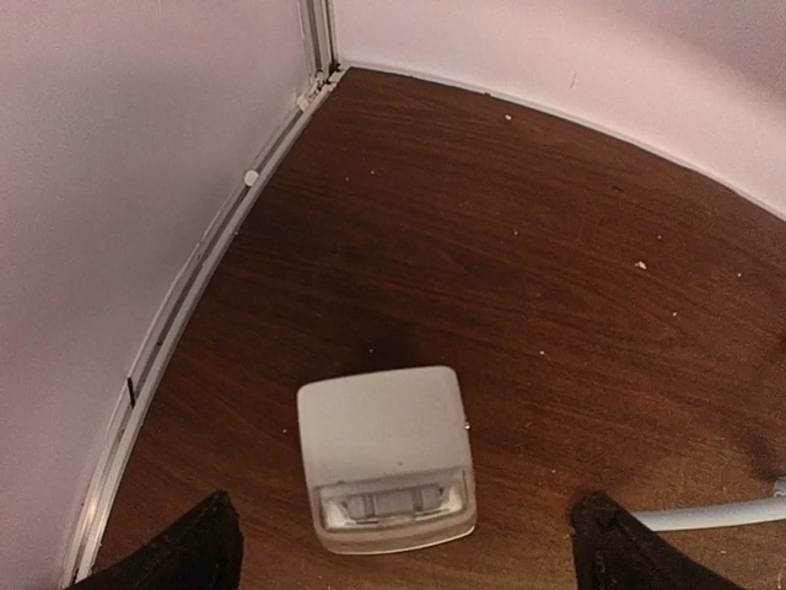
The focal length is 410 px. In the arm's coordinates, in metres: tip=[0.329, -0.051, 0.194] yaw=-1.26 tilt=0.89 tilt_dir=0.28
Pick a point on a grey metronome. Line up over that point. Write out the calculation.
Grey metronome: pixel (385, 457)
Where the gripper would land: (408, 522)
Gap right in the image ≈ -0.006 m
Gap up in the image ≈ 0.015 m
Image right, in the arm's axes = (cos(yaw), sin(yaw)) = (cos(-1.26), sin(-1.26)) = (0.306, -0.952)
Image up, in the arm's axes = (-sin(yaw), cos(yaw)) = (0.952, 0.306)
Move = gap right × image right + gap up × image up = -0.006 × (0.306, -0.952) + 0.015 × (0.952, 0.306) = (0.012, 0.010) m
Target = tip + move = (0.329, -0.051) + (0.012, 0.010) = (0.341, -0.041) m
Length of the move = √(0.012² + 0.010²) = 0.016 m
Lined up before moving (within 0.02 m)? 0.016 < 0.02, so yes
